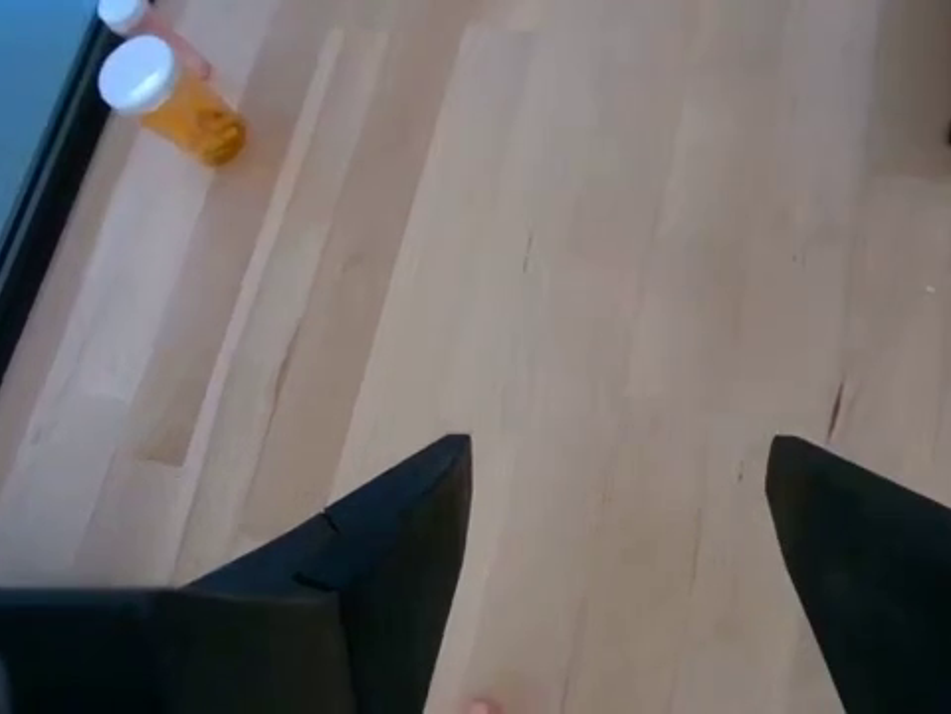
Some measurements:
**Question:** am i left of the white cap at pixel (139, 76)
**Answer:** Nope.

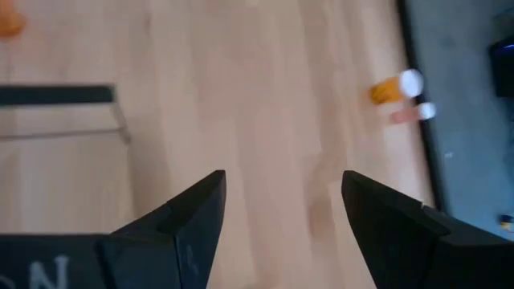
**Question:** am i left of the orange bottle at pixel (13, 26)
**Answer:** Nope.

